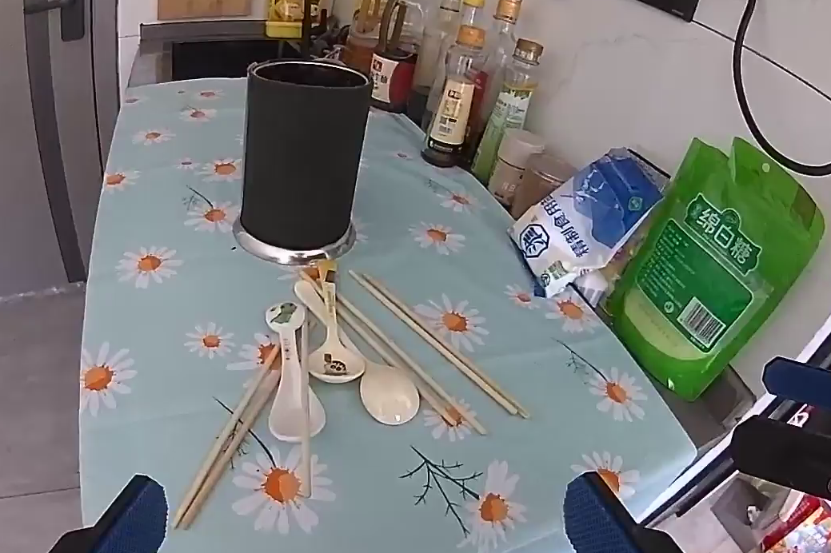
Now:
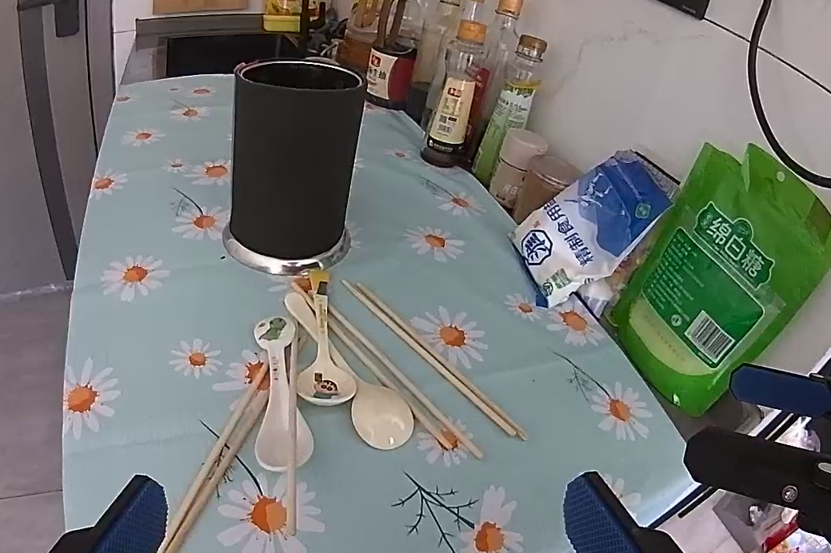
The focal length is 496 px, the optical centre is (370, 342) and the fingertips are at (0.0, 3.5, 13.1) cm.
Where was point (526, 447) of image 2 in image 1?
[527, 425]
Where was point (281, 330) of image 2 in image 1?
[292, 314]
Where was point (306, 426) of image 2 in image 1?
[317, 402]
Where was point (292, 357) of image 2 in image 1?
[302, 339]
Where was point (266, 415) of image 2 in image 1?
[279, 392]
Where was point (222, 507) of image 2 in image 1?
[237, 479]
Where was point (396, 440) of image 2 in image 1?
[402, 417]
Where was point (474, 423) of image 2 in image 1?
[477, 402]
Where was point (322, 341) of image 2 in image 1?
[331, 325]
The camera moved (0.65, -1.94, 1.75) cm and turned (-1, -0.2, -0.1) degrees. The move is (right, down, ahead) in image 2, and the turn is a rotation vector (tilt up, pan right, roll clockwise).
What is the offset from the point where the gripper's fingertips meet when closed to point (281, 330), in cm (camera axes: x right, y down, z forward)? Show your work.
Same point in image 1: (292, 314)
Lens distortion: small
Without the rotation = (292, 314) rotated by (1, 0.2, 0.1) degrees = (294, 305)
Disparity in y = 305 − 330 = -25 px
Pixels from centre = 305 − 342 = -37 px
Depth = (focal length × move down − pixels from centre × move ahead) / disparity = (496 × (-1.94) − (-37) × 1.75) / (-25) = (-962.24 − (-64.75)) / (-25) = -897.49 / (-25) = 35.9 cm
Right of the camera = (x − centre x) × depth / focal length = (281 − 370) × 35.9 / 496 = -6.4 cm
Down from the camera = (y − centre y) × depth / focal length = (330 − 342) × 35.9 / 496 = -0.9 cm
From the fingertips = (right, down, depth) − fingertips = (-6.4, -0.9, 35.9) − (0.0, 3.5, 13.1) = (-6.4, -4.4, 22.8) cm
If I closed now, would that point be between the fingertips? no
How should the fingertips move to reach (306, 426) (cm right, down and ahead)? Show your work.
Same point in image 1: (317, 402)
Lens distortion: small
Without the rotation = (317, 402) rotated by (1, 0.2, 0.1) degrees = (319, 393)
Disparity in y = 393 − 426 = -33 px
Pixels from centre = 393 − 342 = 51 px
Depth = (focal length × move down − pixels from centre × move ahead) / disparity = (496 × (-1.94) − 51 × 1.75) / (-33) = (-962.24 − 89.25) / (-33) = -1051.49 / (-33) = 31.9 cm
Right of the camera ≈ -4.2 cm
Down from the camera ≈ 5.5 cm
From the fingertips = (right, down, depth) − fingertips = (-4.2, 5.5, 31.9) − (0.0, 3.5, 13.1) = (-4.2, 2.0, 18.8) cm
If I closed now, would that point be between the fingertips? no
